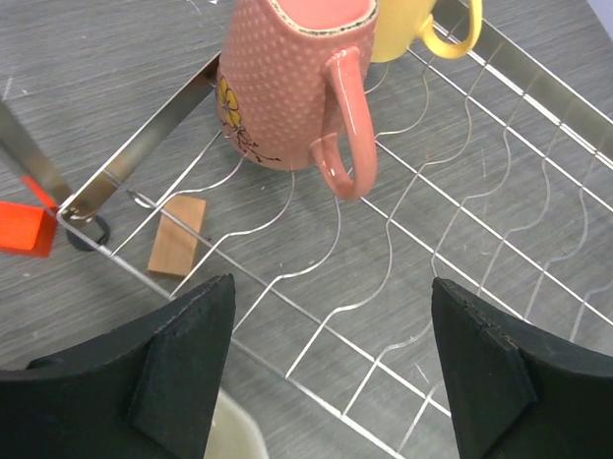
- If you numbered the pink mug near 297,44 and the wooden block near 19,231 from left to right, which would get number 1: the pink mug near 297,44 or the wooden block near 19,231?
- The wooden block.
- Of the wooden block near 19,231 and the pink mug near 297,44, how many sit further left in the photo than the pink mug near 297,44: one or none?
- One.
